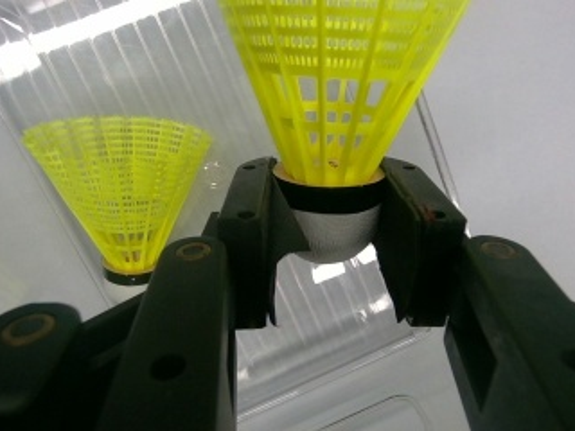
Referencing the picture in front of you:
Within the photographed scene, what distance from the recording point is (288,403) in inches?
8.50

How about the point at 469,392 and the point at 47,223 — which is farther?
the point at 47,223

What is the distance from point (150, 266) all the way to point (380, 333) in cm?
12.7

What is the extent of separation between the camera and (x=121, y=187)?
5.44 inches

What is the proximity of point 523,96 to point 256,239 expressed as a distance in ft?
0.61

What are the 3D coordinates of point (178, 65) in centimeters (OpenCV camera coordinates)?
(-5.0, -6.9, 18.0)

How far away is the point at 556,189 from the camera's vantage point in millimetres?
208

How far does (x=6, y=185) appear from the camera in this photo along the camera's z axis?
183mm

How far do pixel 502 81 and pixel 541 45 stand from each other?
0.090ft

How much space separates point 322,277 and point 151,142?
0.11m

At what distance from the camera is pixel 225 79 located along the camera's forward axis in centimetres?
18.3

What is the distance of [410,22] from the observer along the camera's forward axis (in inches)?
3.02

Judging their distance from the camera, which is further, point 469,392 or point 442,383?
point 442,383

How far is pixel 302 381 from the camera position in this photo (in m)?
0.21

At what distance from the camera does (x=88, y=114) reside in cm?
18.0

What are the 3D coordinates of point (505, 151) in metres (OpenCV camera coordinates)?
(0.116, -0.034, 0.201)

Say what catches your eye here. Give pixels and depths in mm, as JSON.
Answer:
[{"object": "yellow shuttlecock", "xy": [338, 81], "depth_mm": 82}]

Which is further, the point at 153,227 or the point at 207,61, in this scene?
the point at 207,61
